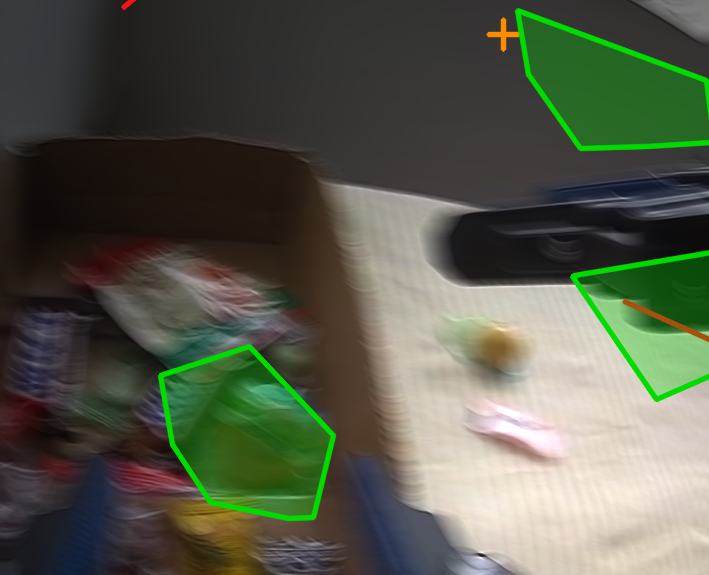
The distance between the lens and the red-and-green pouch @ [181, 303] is 247 mm.
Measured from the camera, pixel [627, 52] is 782 mm away.
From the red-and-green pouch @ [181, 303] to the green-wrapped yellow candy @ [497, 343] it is 177 mm.
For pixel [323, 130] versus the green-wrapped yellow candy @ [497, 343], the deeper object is pixel [323, 130].
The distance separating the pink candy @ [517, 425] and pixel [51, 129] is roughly 452 mm.
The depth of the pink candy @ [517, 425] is 281 mm.
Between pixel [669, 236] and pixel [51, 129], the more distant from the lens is pixel [51, 129].
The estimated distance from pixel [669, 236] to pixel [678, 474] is 302 mm.
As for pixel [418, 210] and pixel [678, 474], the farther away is pixel [418, 210].
